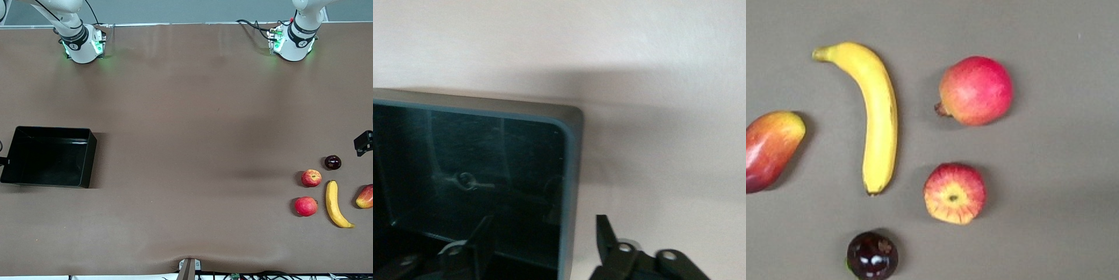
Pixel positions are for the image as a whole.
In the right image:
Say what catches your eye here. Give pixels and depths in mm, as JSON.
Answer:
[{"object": "small dark fruit", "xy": [873, 258], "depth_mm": 507}, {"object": "pomegranate", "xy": [976, 89], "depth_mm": 473}, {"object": "yellow banana", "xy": [875, 117], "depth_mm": 516}, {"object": "red-orange mango", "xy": [763, 151], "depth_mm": 515}, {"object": "streaked red apple", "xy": [954, 193], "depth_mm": 486}]

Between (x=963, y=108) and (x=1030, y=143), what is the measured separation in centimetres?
10.7

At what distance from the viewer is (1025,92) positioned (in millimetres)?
537

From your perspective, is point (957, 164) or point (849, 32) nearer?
point (957, 164)

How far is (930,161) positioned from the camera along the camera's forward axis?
1.802 ft

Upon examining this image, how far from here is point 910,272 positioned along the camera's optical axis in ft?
1.821

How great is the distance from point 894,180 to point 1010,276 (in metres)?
0.181

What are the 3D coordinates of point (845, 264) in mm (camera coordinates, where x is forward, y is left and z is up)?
(561, 111, -158)

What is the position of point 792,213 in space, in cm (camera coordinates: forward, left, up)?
(56.5, 17.9, -9.4)

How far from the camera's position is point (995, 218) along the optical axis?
0.544 m

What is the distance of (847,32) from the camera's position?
0.552 m

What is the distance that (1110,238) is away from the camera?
0.534 metres

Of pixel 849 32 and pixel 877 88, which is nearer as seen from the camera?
pixel 877 88

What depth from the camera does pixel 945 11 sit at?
54.2 cm

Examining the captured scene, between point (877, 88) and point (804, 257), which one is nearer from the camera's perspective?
point (877, 88)

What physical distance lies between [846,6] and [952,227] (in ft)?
0.985

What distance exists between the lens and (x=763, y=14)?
56.0 centimetres

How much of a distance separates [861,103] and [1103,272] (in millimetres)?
350
